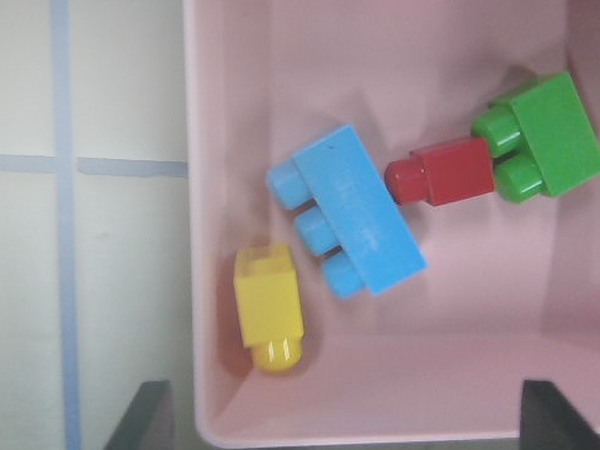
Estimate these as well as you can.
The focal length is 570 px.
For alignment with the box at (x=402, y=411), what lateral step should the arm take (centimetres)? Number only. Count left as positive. -3.5
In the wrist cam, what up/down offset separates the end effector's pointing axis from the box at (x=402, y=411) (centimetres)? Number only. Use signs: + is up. -7.2
